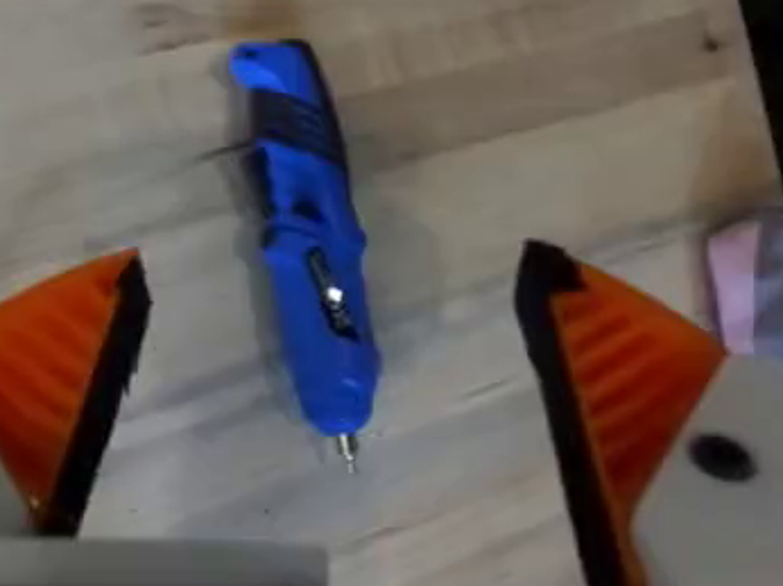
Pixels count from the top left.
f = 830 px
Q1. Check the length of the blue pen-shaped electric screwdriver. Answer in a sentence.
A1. The longest visible dimension of the blue pen-shaped electric screwdriver is 223 mm.

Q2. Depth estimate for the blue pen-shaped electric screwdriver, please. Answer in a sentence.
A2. Seen from the camera, the blue pen-shaped electric screwdriver lies at a depth of 412 mm.

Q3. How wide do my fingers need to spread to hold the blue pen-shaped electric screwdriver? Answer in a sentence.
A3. Edge to edge, the blue pen-shaped electric screwdriver spans 51 mm.

